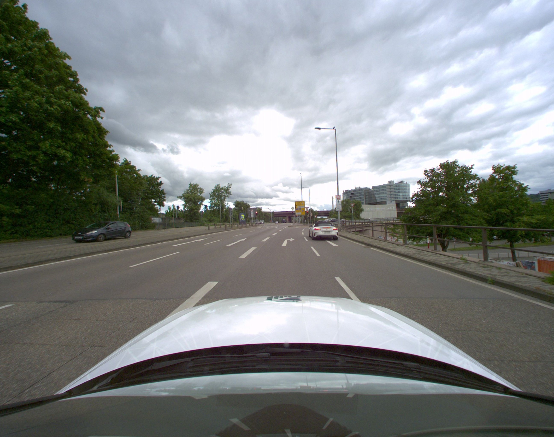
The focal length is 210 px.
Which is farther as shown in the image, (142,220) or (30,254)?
(142,220)

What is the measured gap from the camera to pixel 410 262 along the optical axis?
7.03 meters

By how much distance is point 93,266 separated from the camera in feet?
22.6

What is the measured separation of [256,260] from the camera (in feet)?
25.6

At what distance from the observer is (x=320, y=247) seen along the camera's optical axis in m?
11.0

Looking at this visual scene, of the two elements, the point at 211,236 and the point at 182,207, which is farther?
the point at 182,207

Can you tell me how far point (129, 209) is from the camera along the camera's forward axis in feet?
89.2

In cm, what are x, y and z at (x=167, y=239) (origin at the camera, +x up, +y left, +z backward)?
(-158, 809, -1471)

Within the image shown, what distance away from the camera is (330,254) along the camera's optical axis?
28.8 ft

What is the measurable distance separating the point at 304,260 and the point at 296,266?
0.95m

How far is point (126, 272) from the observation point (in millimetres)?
6160

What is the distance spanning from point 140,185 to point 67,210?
34.9ft

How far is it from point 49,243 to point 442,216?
132 ft

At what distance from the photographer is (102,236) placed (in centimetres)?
1492

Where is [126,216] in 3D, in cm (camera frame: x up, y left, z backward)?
(16, 1915, -2576)

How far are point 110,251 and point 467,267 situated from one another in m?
14.1

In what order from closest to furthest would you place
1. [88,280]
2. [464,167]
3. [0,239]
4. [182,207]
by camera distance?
1. [88,280]
2. [0,239]
3. [464,167]
4. [182,207]

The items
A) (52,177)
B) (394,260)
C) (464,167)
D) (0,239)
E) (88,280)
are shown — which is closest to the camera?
(88,280)

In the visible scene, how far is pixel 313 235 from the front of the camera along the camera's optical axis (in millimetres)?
14639

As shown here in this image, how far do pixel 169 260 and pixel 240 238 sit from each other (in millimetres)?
8602

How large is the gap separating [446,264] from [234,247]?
29.2 ft

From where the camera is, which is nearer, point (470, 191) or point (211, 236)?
point (211, 236)

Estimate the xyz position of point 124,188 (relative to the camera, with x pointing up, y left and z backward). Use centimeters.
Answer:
(365, 1971, -2617)
